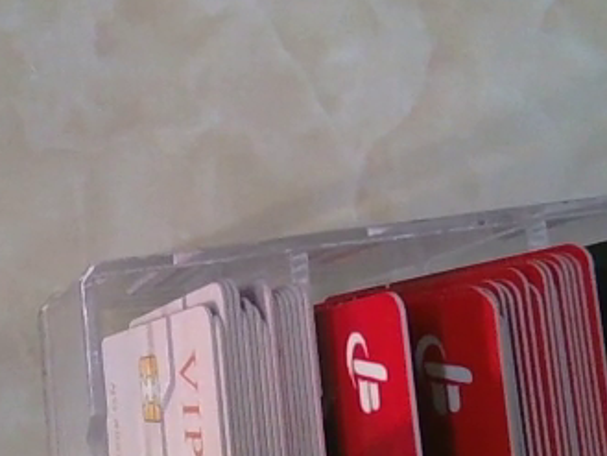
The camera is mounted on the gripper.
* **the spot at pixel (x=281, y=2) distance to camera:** 17.2 cm
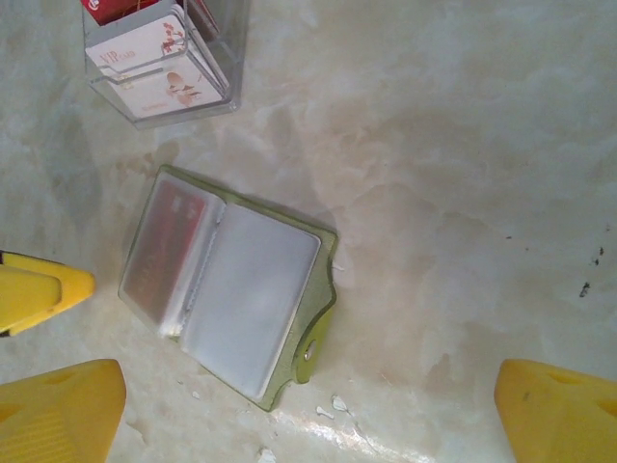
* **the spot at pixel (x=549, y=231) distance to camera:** 15.4 cm
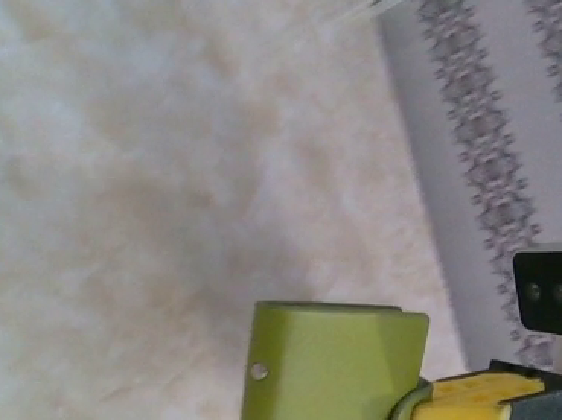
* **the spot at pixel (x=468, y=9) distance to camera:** 79.7 cm
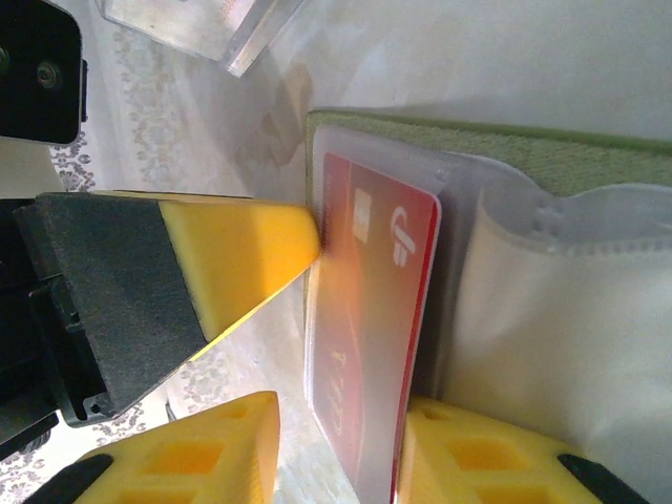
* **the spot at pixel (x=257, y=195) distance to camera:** 17.1 cm
